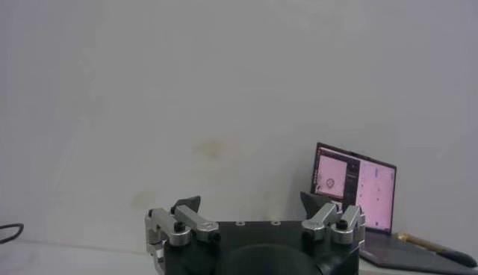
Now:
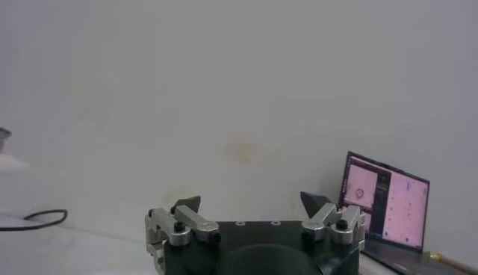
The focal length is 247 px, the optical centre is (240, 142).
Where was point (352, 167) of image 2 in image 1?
[321, 157]
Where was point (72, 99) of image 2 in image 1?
[22, 103]
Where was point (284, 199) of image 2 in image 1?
[257, 193]
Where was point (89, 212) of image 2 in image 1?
[52, 223]
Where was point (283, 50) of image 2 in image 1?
[248, 43]
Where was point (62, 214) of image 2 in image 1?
[17, 228]
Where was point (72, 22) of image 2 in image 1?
[14, 18]
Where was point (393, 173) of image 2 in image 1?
[361, 161]
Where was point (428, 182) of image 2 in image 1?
[395, 168]
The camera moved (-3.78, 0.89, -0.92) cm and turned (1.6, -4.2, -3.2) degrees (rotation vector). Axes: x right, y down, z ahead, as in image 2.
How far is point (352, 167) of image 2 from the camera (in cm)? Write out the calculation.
Match in image 1: (321, 157)
Lens distortion: small
Without the rotation = (321, 157) rotated by (-1.6, 4.2, 3.2) degrees = (341, 170)
Shift in x = 341 - 352 = -11 px
Pixels from centre = 341 - 240 = 101 px
Depth = (focal length * move right - pixels from centre * move ahead) / shift = (247 * (-3.78) - 101 * (-0.92)) / (-11) = (-933.66 - (-92.92)) / (-11) = -840.74 / (-11) = 76.4 cm
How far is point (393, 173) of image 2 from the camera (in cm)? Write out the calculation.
Match in image 1: (361, 161)
Lens distortion: small
Without the rotation = (361, 161) rotated by (-1.6, 4.2, 3.2) degrees = (383, 176)
Shift in x = 383 - 393 = -10 px
Pixels from centre = 383 - 240 = 143 px
Depth = (focal length * move right - pixels from centre * move ahead) / shift = (247 * (-3.78) - 143 * (-0.92)) / (-10) = (-933.66 - (-131.56)) / (-10) = -802.1 / (-10) = 80.2 cm
